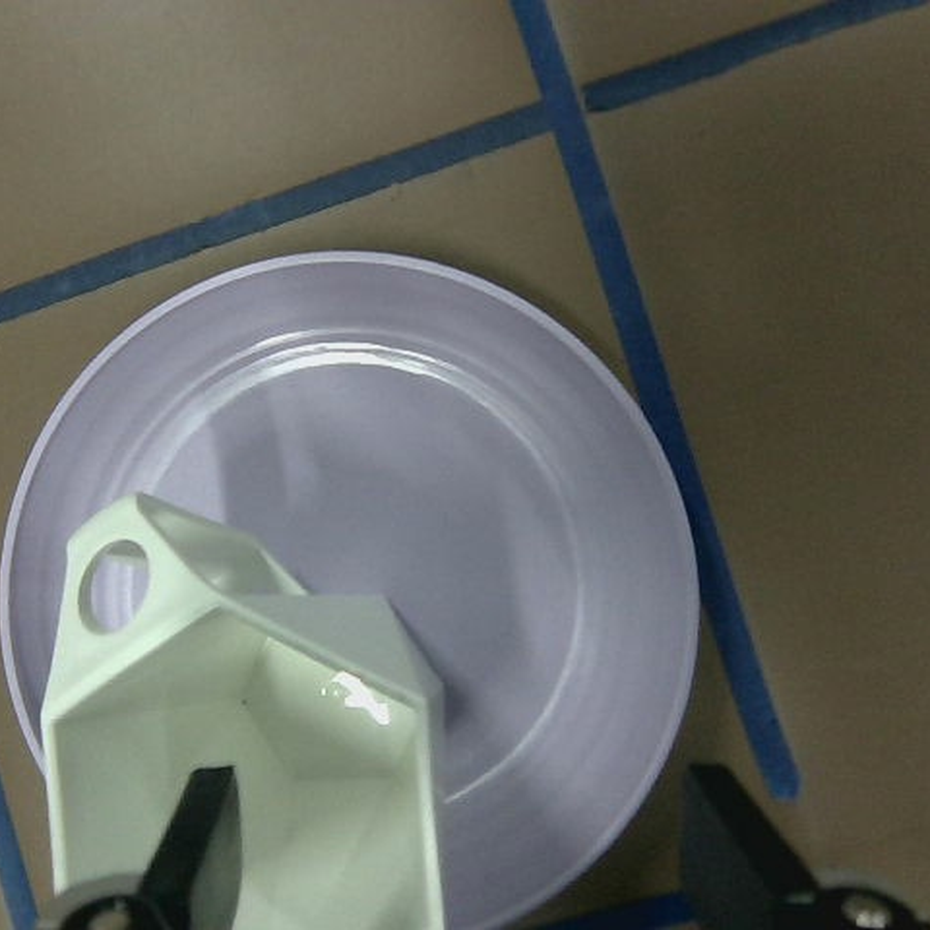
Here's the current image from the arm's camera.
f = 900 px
Need the left-right offset of the plate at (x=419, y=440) wrt the fingertips. Use cm.
Answer:
Left: 0.5cm
Tool tip moves 20cm along its heading. Still short of the plate afterwards? Reply YES or NO.
Answer:
NO
image from the wrist: is it up or down to get on the plate
Answer:
Up
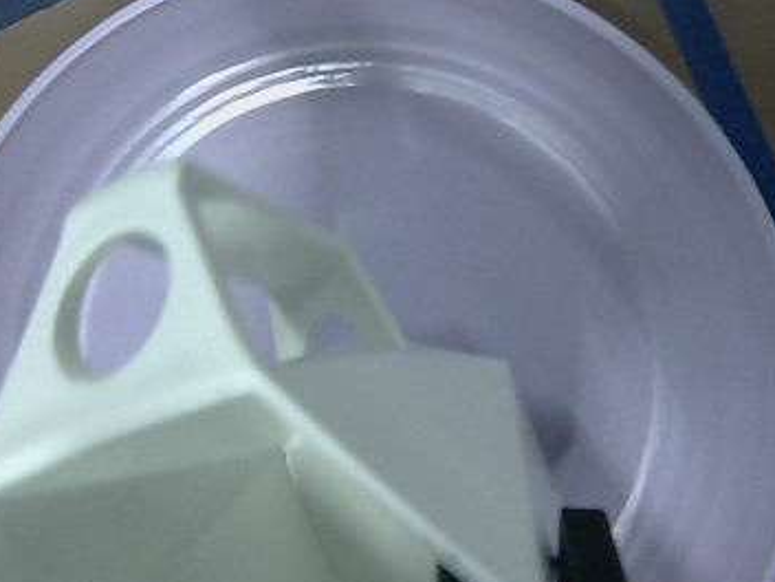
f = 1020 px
Need the left-right offset of the plate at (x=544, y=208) wrt the fingertips. Use cm.
Answer:
Right: 1.0cm
Tool tip moves 20cm along its heading. Still short of the plate afterwards? Reply YES or NO.
Answer:
NO
image from the wrist: is it up or down to get on the plate
Answer:
Up
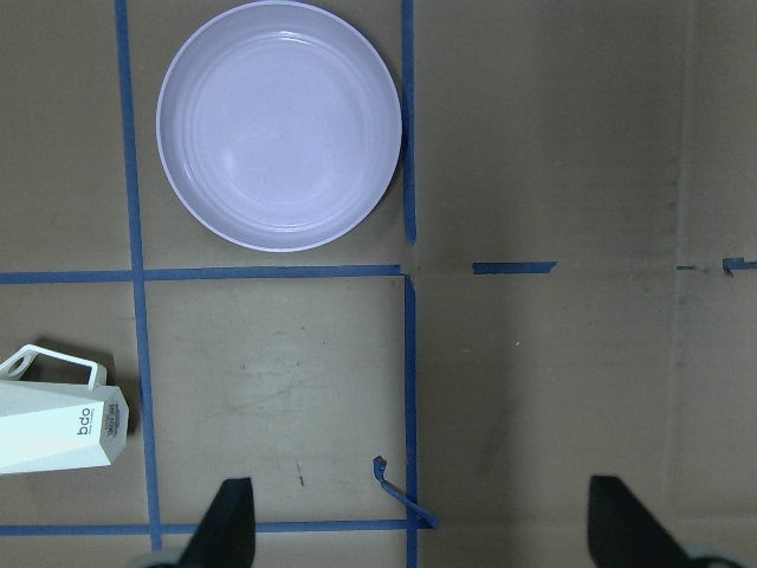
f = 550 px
Need the left-right offset of the plate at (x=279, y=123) wrt the fingertips. Use cm.
Answer:
Left: 9.9cm
Tool tip moves 20cm along its heading. Still short of the plate afterwards? Reply YES or NO.
Answer:
YES
image from the wrist: is it up or down to get on the plate
Answer:
Up
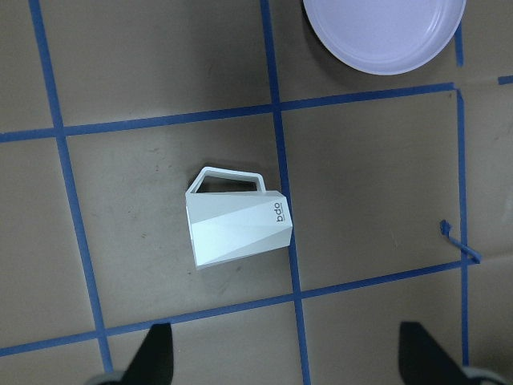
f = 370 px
Need the left-right offset of the plate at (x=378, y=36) wrt the fingertips. Use cm.
Answer:
Right: 12.8cm
Tool tip moves 60cm along its heading. Still short of the plate afterwards? Reply YES or NO.
Answer:
NO
image from the wrist: is it up or down to get on the plate
Answer:
Up
